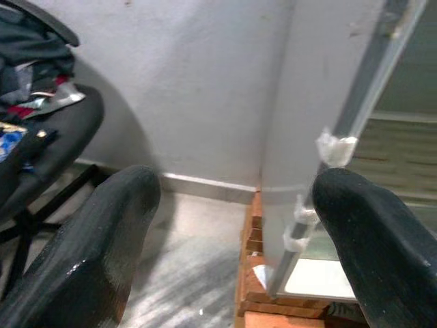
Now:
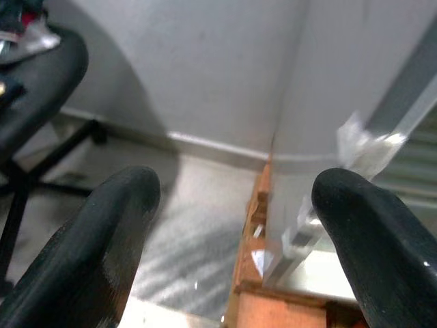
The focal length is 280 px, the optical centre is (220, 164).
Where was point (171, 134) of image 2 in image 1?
[168, 174]
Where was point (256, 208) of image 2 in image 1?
[250, 233]
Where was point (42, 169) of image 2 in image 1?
[47, 212]
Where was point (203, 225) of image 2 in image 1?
[203, 255]
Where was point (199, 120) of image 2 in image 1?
[193, 160]
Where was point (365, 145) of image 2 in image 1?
[334, 145]
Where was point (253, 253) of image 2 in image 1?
[255, 268]
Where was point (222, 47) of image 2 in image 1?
[214, 97]
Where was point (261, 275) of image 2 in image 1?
[264, 286]
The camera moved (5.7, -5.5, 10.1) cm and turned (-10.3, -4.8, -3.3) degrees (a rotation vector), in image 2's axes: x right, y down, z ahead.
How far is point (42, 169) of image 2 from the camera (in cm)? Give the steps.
Match in image 1: (47, 212)
Lens distortion: small
Without the rotation = (47, 212) rotated by (10.3, 4.8, 3.3) degrees = (79, 151)
Shift in x = 79 - 42 = 37 px
Pixels from centre = 79 - 220 = -141 px
Depth = (focal length × move right - pixels from centre × move ahead) / shift = (280 × 5.7 - (-141) × 10.1) / 37 = (1596 - (-1424.1)) / 37 = 3020.1 / 37 = 81.6 cm
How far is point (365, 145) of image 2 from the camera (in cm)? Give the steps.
Match in image 1: (334, 145)
Lens distortion: small
Without the rotation = (334, 145) rotated by (10.3, 4.8, 3.3) degrees = (369, 99)
Shift in y = 99 - 145 = -46 px
Pixels from centre = 99 - 164 = -65 px
Depth = (focal length × move down - pixels from centre × move ahead) / shift = (280 × (-5.5) - (-65) × 10.1) / (-46) = (-1540 - (-656.5)) / (-46) = -883.5 / (-46) = 19.2 cm
